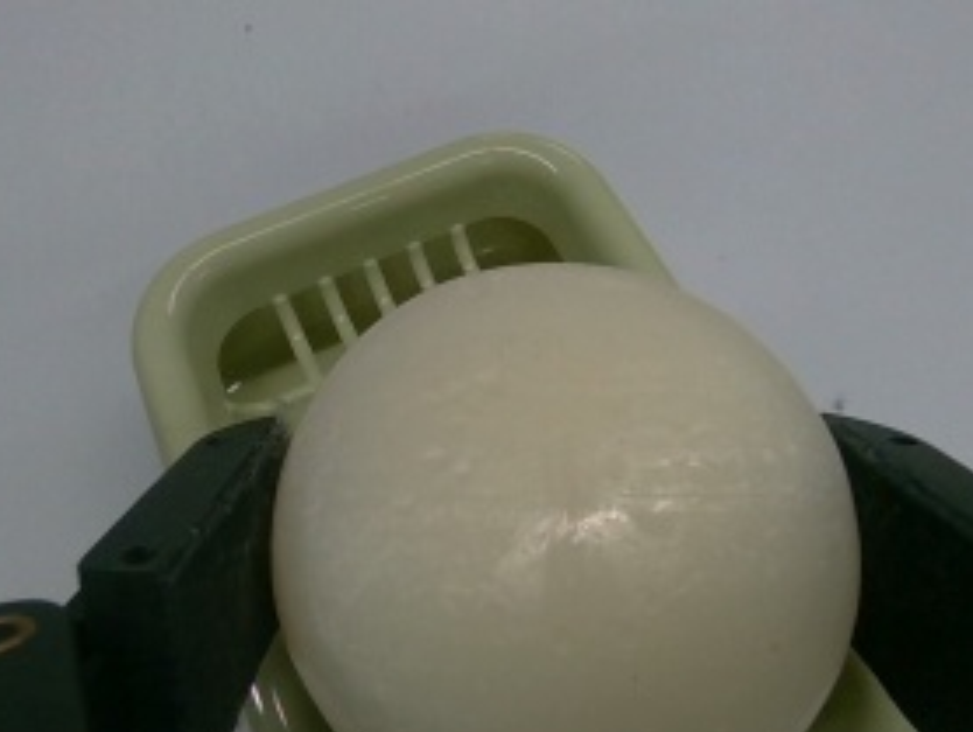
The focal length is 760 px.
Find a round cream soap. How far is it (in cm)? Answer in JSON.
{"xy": [568, 551], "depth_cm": 7.1}
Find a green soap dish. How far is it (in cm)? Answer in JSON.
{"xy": [260, 306], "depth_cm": 13.5}
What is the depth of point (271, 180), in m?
0.172
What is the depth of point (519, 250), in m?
0.146
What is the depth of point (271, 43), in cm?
18.9
